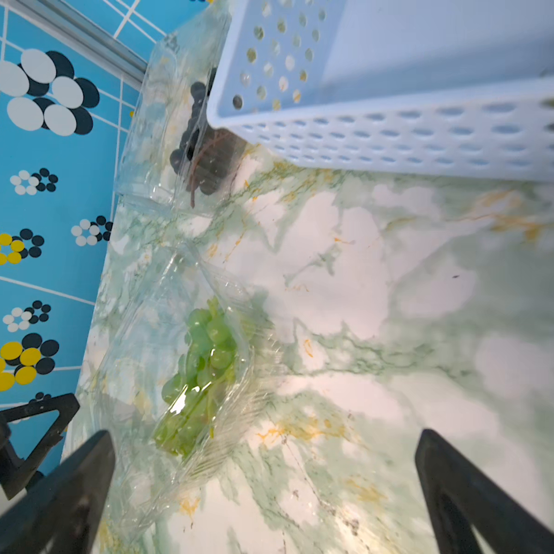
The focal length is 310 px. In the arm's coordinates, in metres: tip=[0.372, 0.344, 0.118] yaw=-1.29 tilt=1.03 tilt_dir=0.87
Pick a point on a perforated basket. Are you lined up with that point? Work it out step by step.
Perforated basket: at (373, 85)
Where the gripper would land if lowered vertically: (389, 421)
Offset right in the picture: about 0.018 m (as if seen from straight overhead; perspective puts the point's pixel left of the landing spot)
Offset up in the picture: about 0.202 m
Picture right, in the arm's axes = (cos(yaw), sin(yaw)) = (cos(-1.29), sin(-1.29)) = (0.277, -0.961)
Picture up, in the arm's axes = (-sin(yaw), cos(yaw)) = (0.961, 0.277)
Move = offset right * picture right + offset up * picture up = 0.018 * (0.277, -0.961) + 0.202 * (0.961, 0.277) = (0.199, 0.039) m
Target = tip + move = (0.372, 0.344) + (0.199, 0.039) = (0.571, 0.383) m
Distance to move = sqrt(0.199^2 + 0.039^2) = 0.203 m
Lined up (within 0.02 m)? 0.203 >= 0.02, so no
